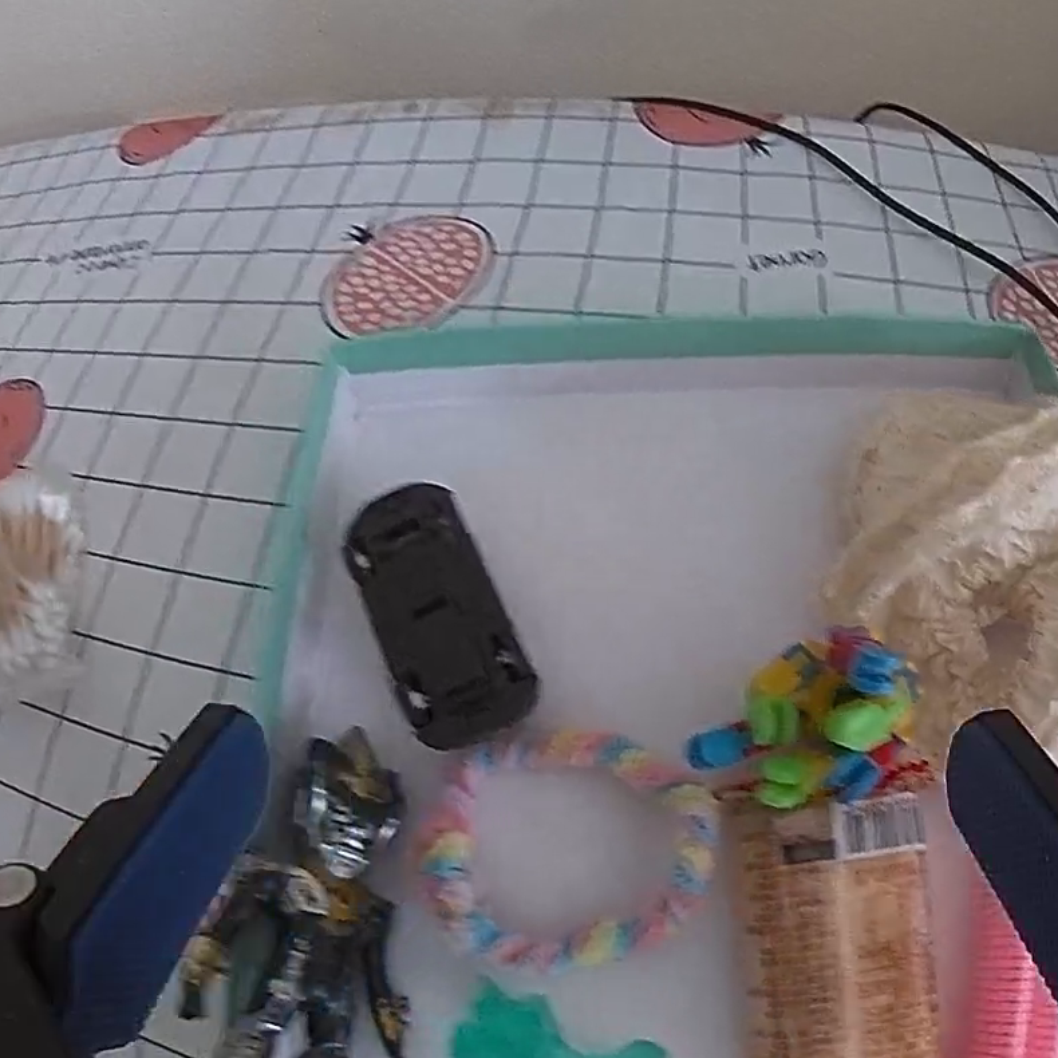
> Planning a pinch grasp on the black toy car: how wide is it?
35mm
> Quick one: depth of the black toy car?
199mm
